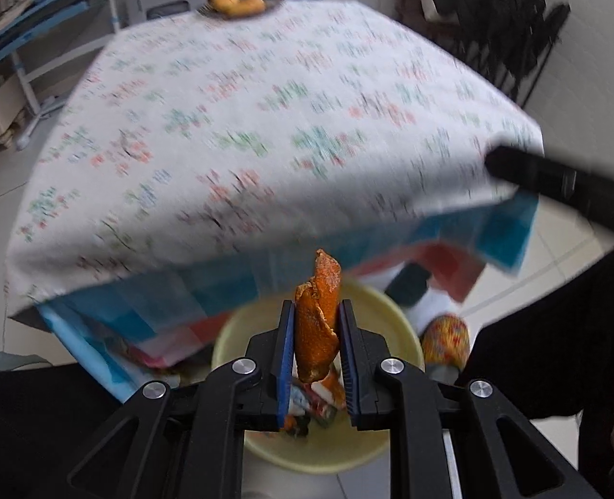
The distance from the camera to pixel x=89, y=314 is 187 millimeters.
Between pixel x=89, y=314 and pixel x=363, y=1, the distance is 1555 millimeters.
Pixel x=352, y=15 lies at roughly 386 millimeters from the camera.
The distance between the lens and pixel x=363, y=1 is 1023 millimeters.
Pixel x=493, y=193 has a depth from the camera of 233 millimeters.
